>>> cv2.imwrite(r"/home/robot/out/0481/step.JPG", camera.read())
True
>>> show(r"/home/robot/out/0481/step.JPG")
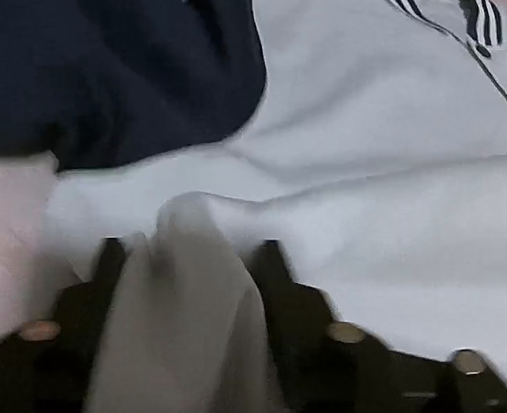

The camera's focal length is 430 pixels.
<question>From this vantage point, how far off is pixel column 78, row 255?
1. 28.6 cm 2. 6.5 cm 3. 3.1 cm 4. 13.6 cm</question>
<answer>4.</answer>
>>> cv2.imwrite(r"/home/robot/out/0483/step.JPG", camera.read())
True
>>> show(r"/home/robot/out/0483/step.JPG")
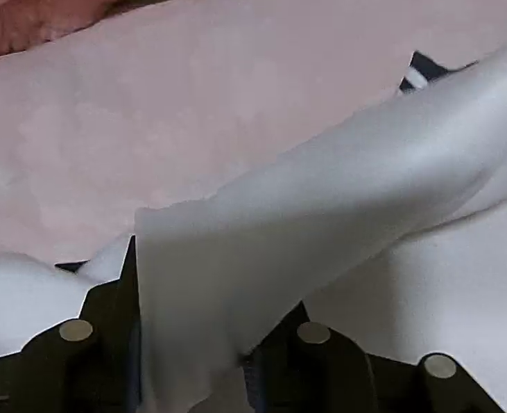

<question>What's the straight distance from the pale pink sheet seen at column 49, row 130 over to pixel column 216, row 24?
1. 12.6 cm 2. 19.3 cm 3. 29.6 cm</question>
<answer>2.</answer>
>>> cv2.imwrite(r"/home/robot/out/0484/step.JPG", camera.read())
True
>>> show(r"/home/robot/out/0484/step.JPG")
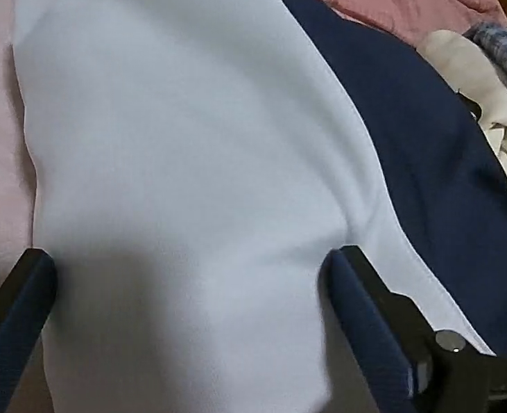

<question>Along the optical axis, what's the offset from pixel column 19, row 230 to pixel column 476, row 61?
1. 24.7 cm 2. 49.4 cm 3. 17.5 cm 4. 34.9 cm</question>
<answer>4.</answer>
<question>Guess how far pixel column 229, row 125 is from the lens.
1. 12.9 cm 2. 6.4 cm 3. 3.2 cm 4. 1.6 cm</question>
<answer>1.</answer>
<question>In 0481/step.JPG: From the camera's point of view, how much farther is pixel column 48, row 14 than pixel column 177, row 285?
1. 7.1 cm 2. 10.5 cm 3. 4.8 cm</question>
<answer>2.</answer>
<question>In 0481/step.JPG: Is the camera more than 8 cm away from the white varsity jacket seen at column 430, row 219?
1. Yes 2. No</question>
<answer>1.</answer>
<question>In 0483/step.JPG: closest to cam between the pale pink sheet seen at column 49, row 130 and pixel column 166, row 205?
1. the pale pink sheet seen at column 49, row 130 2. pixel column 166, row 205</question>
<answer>2.</answer>
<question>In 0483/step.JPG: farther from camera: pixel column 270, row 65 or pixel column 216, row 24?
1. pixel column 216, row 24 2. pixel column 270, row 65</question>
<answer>1.</answer>
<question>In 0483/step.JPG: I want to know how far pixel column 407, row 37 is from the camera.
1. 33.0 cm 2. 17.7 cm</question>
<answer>1.</answer>
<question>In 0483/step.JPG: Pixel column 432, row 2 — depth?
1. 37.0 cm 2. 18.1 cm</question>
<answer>1.</answer>
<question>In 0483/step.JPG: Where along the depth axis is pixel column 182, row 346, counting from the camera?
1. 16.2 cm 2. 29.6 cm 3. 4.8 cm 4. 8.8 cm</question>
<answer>4.</answer>
